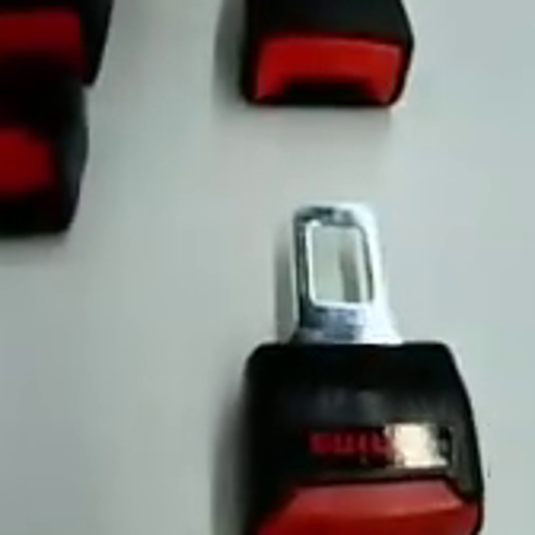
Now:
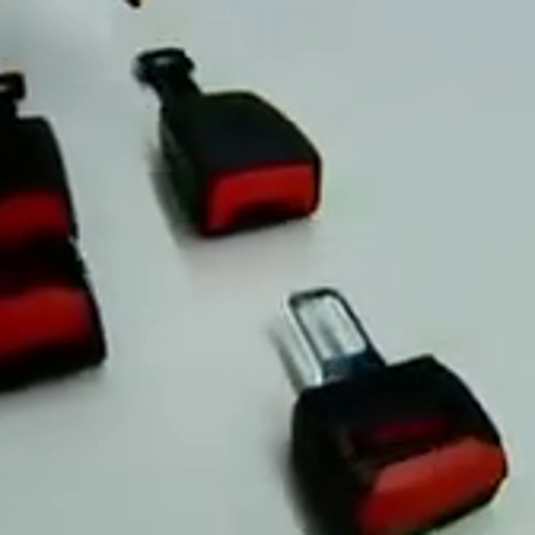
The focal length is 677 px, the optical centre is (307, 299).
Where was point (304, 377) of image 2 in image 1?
[286, 318]
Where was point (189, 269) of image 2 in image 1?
[218, 137]
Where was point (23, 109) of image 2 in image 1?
out of view
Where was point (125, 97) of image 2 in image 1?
out of view
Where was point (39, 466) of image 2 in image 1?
out of view
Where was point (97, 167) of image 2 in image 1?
out of view
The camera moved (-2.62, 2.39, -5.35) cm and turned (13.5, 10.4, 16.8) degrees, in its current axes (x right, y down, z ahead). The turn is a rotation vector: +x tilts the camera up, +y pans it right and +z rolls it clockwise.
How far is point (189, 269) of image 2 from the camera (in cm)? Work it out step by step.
In image 1: (218, 137)
Lens distortion: small
Corrected for the turn = (218, 137) rotated by (-13.5, -10.4, -16.8) degrees = (72, 345)
Shift in x = 72 − 189 = -117 px
Pixels from centre = 72 − 307 = -235 px
Depth = (focal length × move right − pixels from centre × move ahead) ÷ shift = (677 × (-2.62) − (-235) × (-5.35)) ÷ (-117) = (-1773.74 − 1257.25) ÷ (-117) = -3030.99 ÷ (-117) = 25.9 cm
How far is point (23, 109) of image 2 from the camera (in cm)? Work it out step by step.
In image 1: out of view, so can't triangulate
Estimated depth ≈ 32.2 cm
